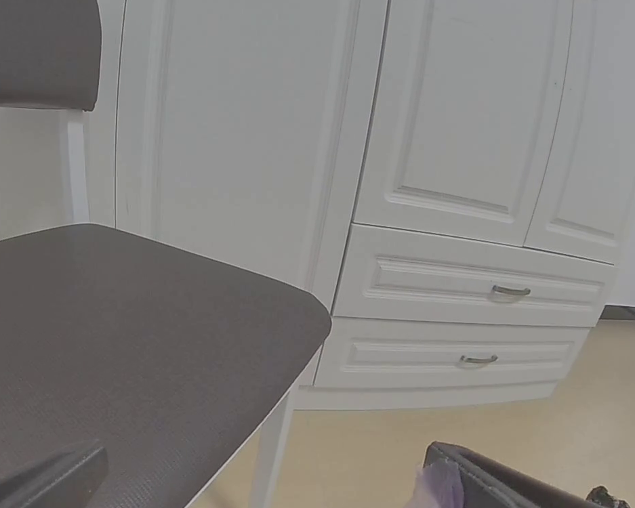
- Roughly how much farther back than point x=160, y=438 is point x=430, y=137? Round it. Tell me briefly.
- The extra depth of point x=430, y=137 over point x=160, y=438 is 0.45 m.
- Roughly how much farther back than point x=13, y=290 is point x=440, y=183? Round it. Tell me briefly.
- The extra depth of point x=440, y=183 over point x=13, y=290 is 0.41 m.
- Roughly how much farther back than point x=119, y=40 is point x=462, y=108? Round it. Tell me briefly.
- The extra depth of point x=462, y=108 over point x=119, y=40 is 0.16 m.
- For this image, determine the depth of point x=265, y=179. Round it. Tell me briefly.
- The estimated depth of point x=265, y=179 from the camera is 0.56 m.
- How far apart, point to point, are point x=265, y=179 and point x=462, y=108? Round it. Tell me briefly.
- The straight-line distance between point x=265, y=179 and point x=462, y=108 is 0.37 m.
- How far is point x=13, y=290 away from point x=440, y=183? Round it. Tell me briefly.
- The real-world distance between point x=13, y=290 and point x=440, y=183 is approximately 0.64 m.
